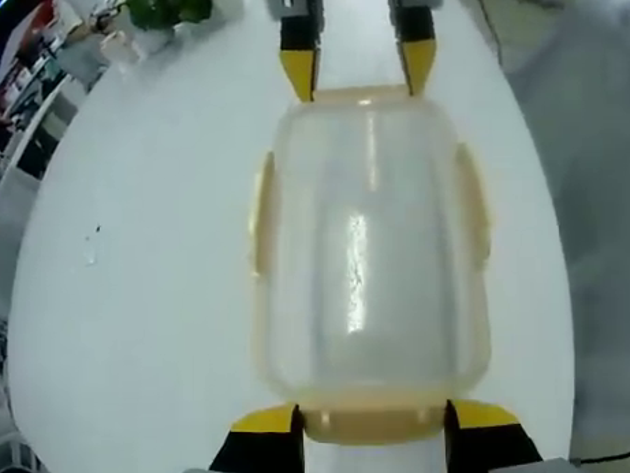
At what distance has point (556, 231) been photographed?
201mm

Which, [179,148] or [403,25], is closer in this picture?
[403,25]

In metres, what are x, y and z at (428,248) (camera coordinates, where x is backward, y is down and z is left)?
(-0.175, 0.007, -0.072)

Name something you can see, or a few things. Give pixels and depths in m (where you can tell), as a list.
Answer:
- white table [144,297]: 0.286 m
- clear plastic container [365,248]

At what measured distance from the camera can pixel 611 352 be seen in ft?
0.454

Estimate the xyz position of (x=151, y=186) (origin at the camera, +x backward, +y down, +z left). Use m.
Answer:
(-0.351, -0.073, 0.229)

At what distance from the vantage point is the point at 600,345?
0.152m

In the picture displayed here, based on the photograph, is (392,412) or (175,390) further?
(175,390)

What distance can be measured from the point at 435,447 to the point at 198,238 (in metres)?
0.293

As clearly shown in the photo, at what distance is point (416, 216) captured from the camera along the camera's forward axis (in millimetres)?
185

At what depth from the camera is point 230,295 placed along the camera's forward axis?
256 mm

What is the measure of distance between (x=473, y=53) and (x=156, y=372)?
0.563m

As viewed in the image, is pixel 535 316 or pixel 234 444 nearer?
pixel 234 444

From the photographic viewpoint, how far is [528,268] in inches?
7.75

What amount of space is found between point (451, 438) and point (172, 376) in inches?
10.52

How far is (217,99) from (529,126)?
16.89 inches

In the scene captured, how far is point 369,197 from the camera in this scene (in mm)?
196

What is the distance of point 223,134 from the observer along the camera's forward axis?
34.5 cm
